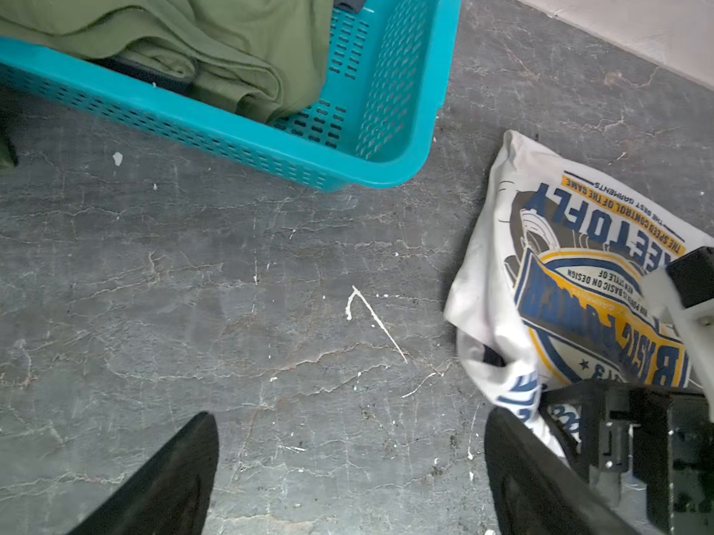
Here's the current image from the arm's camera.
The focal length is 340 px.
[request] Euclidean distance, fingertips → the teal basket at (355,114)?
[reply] 27.0 centimetres
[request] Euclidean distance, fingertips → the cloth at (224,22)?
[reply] 29.9 centimetres
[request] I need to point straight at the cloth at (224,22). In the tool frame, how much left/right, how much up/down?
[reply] left: 9.9 centimetres / up: 11.8 centimetres
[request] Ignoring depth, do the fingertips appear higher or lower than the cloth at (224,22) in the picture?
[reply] lower
